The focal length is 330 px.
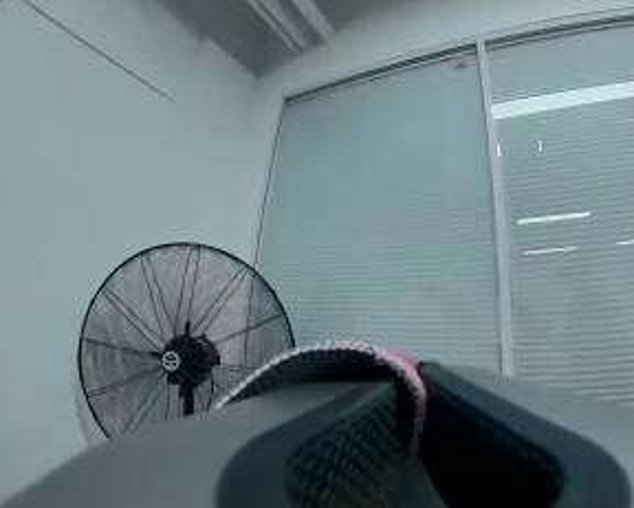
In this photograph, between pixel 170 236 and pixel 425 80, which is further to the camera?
pixel 170 236

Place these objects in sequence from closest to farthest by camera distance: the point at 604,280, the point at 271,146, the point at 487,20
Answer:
the point at 604,280, the point at 487,20, the point at 271,146

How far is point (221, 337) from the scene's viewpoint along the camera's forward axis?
1.19 metres

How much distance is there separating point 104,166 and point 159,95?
0.43 meters

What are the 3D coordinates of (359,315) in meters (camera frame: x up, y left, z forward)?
(-0.222, -0.148, 1.188)

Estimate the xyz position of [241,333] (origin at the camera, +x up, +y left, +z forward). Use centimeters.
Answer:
(-28.1, 27.2, 121.3)

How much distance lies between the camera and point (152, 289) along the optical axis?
1.08 meters

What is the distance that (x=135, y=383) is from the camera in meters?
1.03

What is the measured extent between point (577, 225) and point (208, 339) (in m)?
1.26

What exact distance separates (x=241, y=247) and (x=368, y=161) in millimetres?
721

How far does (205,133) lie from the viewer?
1.64 meters

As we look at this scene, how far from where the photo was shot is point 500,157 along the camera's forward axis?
38.38 inches

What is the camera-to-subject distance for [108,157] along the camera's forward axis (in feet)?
4.17

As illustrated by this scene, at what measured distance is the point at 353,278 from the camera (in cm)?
123.5

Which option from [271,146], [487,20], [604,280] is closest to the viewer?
[604,280]

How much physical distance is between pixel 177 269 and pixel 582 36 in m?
1.72

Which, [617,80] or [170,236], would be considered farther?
[170,236]

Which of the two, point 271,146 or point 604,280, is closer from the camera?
point 604,280

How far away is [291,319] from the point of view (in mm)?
1364

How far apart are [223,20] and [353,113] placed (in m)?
1.07

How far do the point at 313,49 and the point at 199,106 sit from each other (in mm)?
705

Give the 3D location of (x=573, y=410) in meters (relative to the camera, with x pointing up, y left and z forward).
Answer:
(-0.041, -0.059, 0.063)

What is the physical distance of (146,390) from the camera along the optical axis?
104.8cm
